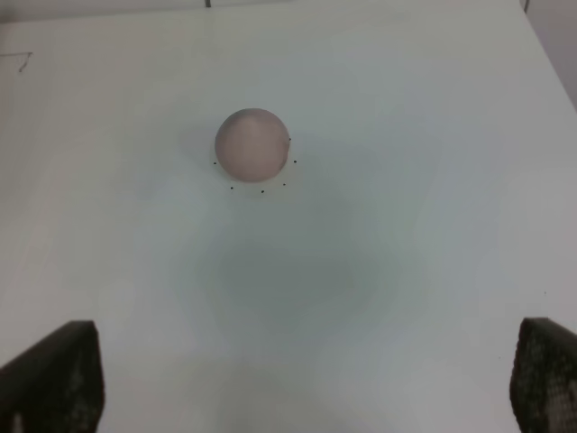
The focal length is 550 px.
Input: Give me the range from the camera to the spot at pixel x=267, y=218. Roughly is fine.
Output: Approx. 48 cm
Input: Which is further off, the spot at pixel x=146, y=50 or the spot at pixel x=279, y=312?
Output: The spot at pixel x=146, y=50
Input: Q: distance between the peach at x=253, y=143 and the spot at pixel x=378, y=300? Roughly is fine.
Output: Approx. 17 cm
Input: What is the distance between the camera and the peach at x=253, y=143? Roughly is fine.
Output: Approx. 48 cm
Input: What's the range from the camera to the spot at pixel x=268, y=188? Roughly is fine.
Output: Approx. 50 cm
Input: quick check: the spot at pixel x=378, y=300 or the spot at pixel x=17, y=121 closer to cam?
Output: The spot at pixel x=378, y=300
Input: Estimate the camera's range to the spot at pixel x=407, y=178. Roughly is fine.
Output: Approx. 50 cm
